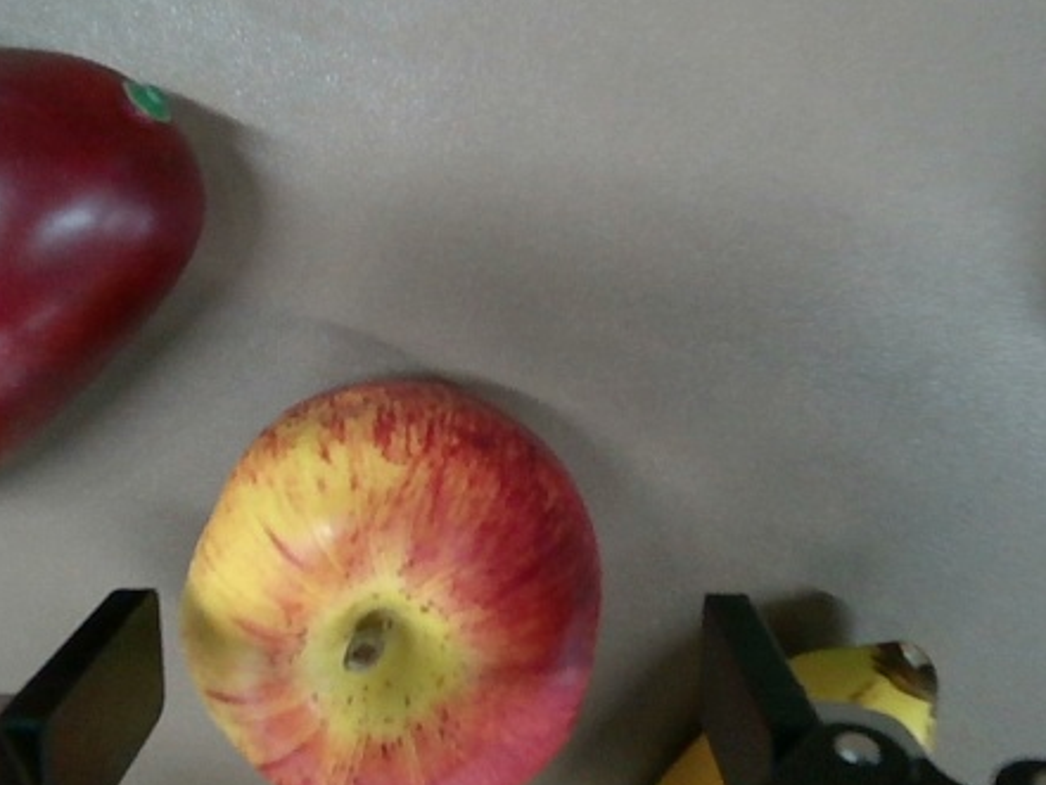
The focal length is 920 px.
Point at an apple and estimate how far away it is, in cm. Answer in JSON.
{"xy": [392, 598], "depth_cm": 14.5}
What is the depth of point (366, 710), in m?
0.147
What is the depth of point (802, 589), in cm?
21.0
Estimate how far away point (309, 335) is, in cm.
20.2
